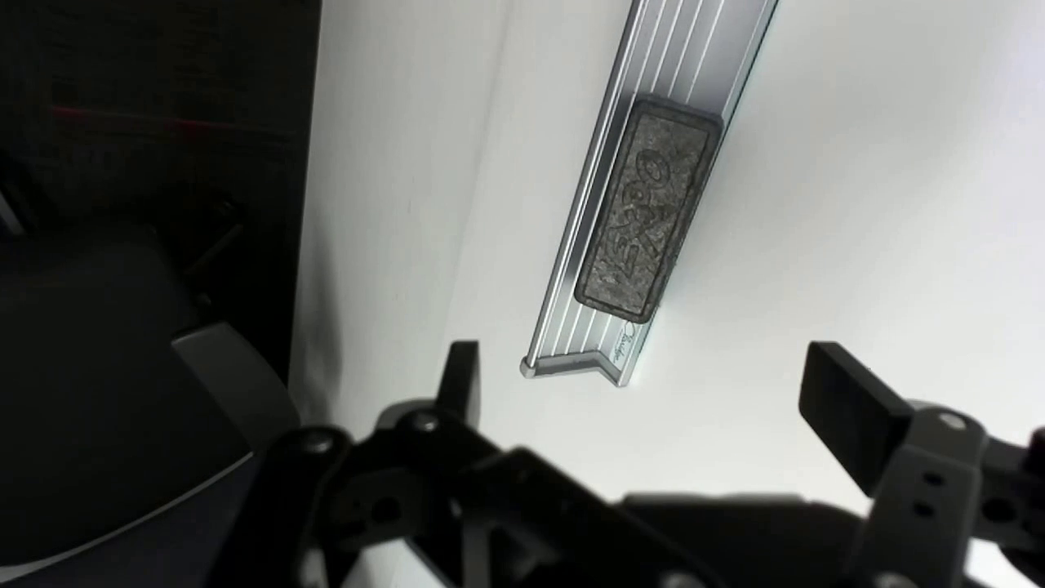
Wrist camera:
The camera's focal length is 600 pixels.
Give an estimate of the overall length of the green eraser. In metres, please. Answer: not in the image
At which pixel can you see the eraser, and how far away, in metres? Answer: 647,213, 0.348 m
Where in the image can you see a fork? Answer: not in frame
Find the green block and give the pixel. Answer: not in view
